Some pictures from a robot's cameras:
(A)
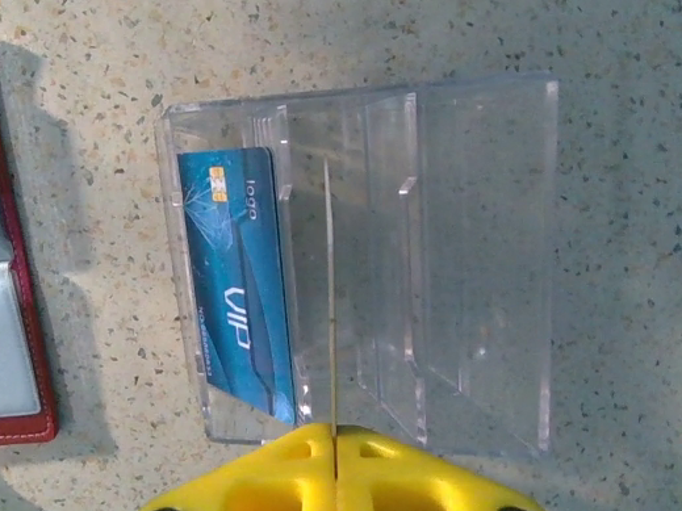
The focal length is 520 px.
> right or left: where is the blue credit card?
left
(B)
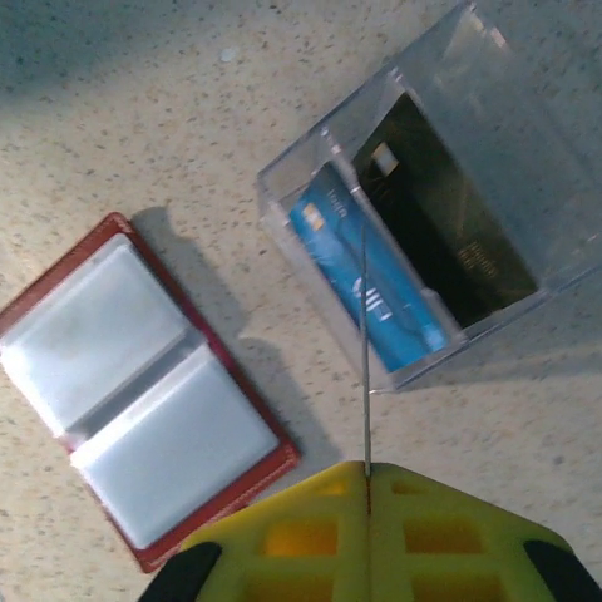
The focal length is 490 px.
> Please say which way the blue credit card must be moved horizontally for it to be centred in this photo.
left
